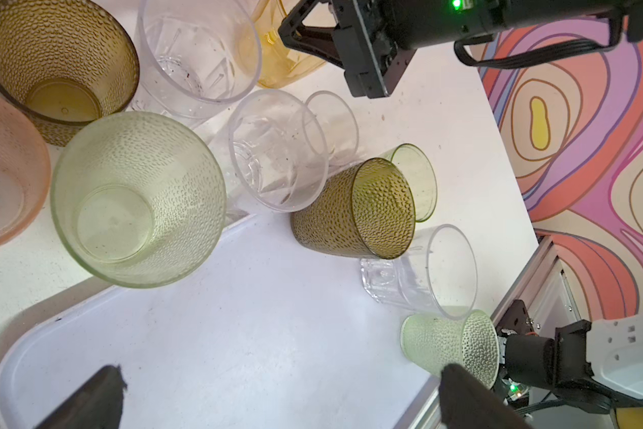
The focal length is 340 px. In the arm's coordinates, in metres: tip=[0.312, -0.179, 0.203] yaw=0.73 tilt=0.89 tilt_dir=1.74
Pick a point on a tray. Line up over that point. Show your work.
Tray: at (273, 381)
Spot straight below the gripper: (135, 327)
Gap right in the picture: about 0.119 m
Gap up in the picture: about -0.050 m
Picture right, in the arm's axes = (cos(yaw), sin(yaw)) = (cos(0.73), sin(0.73)) = (0.745, 0.667)
Picture up, in the arm's axes = (-sin(yaw), cos(yaw)) = (-0.667, 0.745)
Move = gap right * picture right + gap up * picture up = 0.119 * (0.745, 0.667) + (-0.050) * (-0.667, 0.745) = (0.122, 0.042) m
Goal = tip + move = (0.312, -0.179) + (0.122, 0.042) = (0.434, -0.137) m
Length of the move = sqrt(0.122^2 + 0.042^2) = 0.129 m
Lined up before moving (within 0.02 m)? 0.129 >= 0.02, so no
